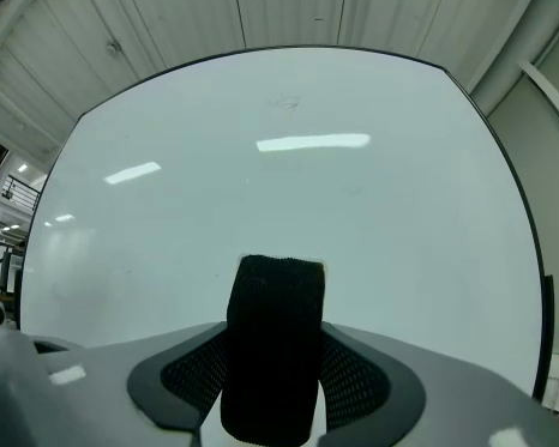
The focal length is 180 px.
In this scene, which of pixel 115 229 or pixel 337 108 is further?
pixel 337 108

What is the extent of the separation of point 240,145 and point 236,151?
0.011 metres

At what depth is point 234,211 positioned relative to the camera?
215 mm

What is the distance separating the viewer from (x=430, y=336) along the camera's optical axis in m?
0.173

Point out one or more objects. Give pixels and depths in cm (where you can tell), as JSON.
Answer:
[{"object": "whiteboard", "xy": [289, 189], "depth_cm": 22.2}, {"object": "eraser", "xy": [274, 339]}]

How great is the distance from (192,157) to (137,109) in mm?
251

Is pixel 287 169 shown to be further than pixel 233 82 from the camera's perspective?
No

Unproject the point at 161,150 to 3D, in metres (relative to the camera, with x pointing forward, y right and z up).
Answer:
(0.247, -0.182, 0.117)

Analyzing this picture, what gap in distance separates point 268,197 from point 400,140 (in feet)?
0.808

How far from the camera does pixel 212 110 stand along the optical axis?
0.276 metres

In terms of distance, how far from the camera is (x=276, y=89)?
301mm

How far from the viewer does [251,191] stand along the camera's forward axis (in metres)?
0.220

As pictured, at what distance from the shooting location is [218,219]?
0.213m

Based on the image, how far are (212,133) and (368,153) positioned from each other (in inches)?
9.18

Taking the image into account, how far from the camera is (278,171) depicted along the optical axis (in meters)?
0.228

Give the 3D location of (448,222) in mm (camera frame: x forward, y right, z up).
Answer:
(216, 254, 8)

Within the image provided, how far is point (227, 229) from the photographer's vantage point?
0.690 ft

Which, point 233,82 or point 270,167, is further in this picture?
point 233,82
